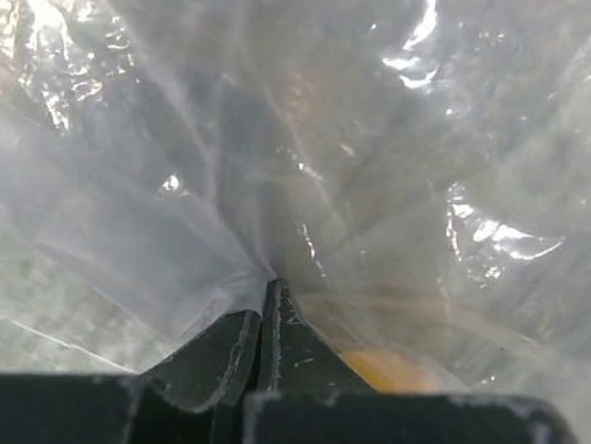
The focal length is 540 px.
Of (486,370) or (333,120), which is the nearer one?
(333,120)

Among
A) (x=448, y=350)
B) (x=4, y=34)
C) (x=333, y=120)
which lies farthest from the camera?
(x=448, y=350)

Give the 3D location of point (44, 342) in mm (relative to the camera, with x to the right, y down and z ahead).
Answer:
(-71, 34, 150)

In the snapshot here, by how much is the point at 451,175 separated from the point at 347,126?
0.110 feet

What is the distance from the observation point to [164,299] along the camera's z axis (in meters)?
0.150

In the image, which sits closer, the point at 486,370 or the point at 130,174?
the point at 130,174

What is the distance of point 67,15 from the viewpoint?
0.369 feet

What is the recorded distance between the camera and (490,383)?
0.188 meters

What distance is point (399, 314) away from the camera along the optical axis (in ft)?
0.545

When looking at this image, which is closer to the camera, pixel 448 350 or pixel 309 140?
pixel 309 140

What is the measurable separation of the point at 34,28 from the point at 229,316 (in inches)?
2.90

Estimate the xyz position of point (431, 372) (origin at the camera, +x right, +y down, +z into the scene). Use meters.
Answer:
(0.046, 0.051, 0.179)

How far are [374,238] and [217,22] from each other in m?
0.071

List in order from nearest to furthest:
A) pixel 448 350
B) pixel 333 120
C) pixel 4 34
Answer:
pixel 4 34 → pixel 333 120 → pixel 448 350

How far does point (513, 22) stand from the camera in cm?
12.9

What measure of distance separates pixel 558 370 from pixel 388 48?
13.6 centimetres

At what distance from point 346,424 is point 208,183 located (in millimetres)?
109

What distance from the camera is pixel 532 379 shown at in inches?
7.53

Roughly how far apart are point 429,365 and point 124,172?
115 mm

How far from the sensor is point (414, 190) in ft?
0.480

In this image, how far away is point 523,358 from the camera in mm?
185

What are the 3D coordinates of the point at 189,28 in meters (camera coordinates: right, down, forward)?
(-0.024, -0.043, 0.118)

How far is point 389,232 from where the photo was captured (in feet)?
0.496
